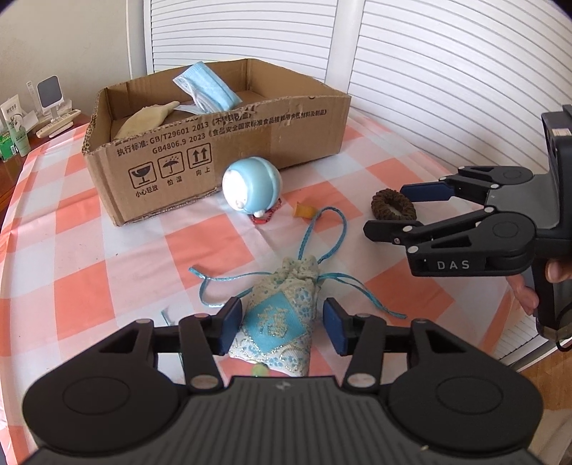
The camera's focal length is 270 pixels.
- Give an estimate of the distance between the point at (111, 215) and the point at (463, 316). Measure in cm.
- 29.5 cm
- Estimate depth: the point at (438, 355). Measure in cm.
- 6.4 cm
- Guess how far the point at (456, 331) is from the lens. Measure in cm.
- 15.9 cm
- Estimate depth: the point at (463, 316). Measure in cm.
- 16.7 cm
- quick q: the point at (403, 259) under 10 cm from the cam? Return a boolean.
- false
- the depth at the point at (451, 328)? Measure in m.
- 0.161 m
